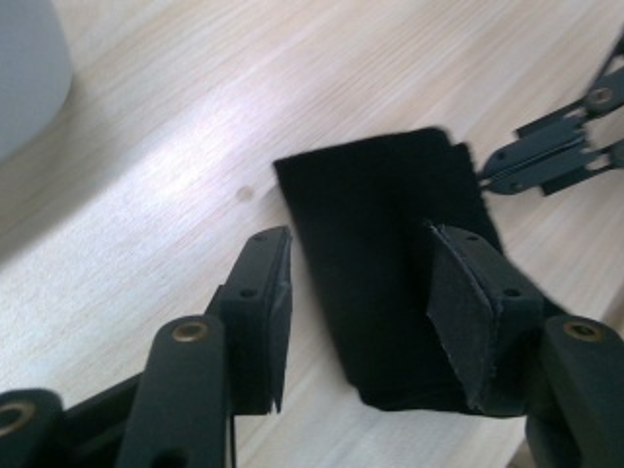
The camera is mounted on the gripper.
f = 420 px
(1) Pixel (39, 207) — depth? In meters, please. Number only.
Solution: 0.140
(2) pixel (273, 94) or the cloth near (377, 242) nearer to camera
Solution: cloth near (377, 242)
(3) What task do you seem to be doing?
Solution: Folding or handling a black cloth
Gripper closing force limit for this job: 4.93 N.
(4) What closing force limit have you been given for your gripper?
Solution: 4.93 N
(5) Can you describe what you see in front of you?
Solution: A folded black item that looks like cloth lies on a light wood-grain surface, with the dark jaws of my gripper in the foreground. Another dark gripper reaches in from the right and touches or nearly touches the item's edge. Part of a pale grey or white rounded object shows in the top left corner.
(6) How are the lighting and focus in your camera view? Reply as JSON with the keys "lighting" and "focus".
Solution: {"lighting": "bright, with a glare patch on the surface", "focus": "slightly soft"}
